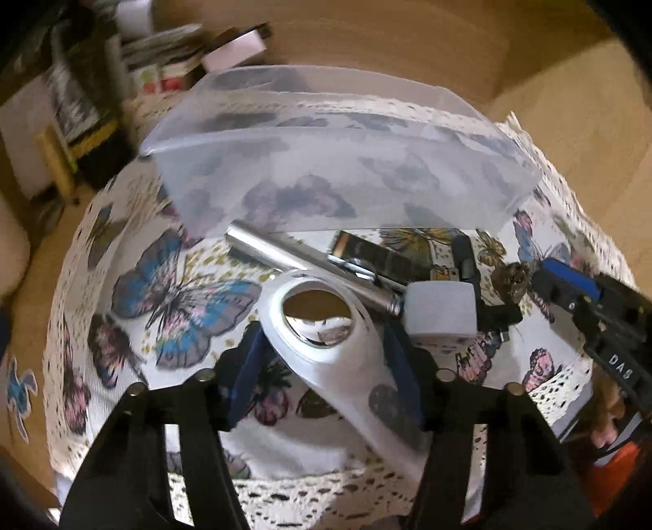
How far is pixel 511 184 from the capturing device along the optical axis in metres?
0.140

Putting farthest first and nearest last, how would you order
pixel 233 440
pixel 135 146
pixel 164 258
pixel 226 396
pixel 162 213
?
pixel 135 146
pixel 162 213
pixel 164 258
pixel 233 440
pixel 226 396

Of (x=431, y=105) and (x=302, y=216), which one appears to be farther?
(x=431, y=105)

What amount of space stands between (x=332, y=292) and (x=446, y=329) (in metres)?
0.055

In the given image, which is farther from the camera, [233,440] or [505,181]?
[505,181]

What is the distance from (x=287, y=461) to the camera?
0.287 feet

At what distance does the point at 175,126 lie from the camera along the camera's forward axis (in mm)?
110

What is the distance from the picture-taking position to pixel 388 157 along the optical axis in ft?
0.388

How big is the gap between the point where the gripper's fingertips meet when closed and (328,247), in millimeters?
52

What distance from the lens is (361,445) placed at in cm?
9.5

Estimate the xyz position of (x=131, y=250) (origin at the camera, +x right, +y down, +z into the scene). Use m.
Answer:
(-0.135, -0.009, 0.135)

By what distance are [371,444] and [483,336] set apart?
0.099 m

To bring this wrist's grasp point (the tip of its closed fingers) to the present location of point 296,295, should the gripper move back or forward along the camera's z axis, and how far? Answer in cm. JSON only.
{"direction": "back", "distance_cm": 2.2}

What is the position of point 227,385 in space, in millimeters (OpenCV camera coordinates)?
(-33, 40, 71)

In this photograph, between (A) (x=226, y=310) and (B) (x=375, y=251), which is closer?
(A) (x=226, y=310)

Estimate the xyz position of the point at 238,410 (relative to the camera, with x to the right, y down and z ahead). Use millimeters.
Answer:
(-29, 48, 68)

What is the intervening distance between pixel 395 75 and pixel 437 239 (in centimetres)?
32.5

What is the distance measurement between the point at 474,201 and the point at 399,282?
89 millimetres

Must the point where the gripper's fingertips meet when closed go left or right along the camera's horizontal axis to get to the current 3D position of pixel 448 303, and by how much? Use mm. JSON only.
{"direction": "right", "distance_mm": 57}

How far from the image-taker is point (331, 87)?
21.7 centimetres

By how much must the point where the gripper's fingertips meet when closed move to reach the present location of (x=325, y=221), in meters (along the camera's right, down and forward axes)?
(0.000, -0.062, 0.027)

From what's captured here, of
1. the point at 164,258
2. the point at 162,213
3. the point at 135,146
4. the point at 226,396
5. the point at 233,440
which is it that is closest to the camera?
the point at 226,396

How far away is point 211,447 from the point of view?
0.150 ft

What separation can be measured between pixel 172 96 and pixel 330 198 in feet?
0.764

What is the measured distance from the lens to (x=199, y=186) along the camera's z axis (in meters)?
0.116

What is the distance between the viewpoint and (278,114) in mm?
257

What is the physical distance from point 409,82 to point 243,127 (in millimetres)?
187
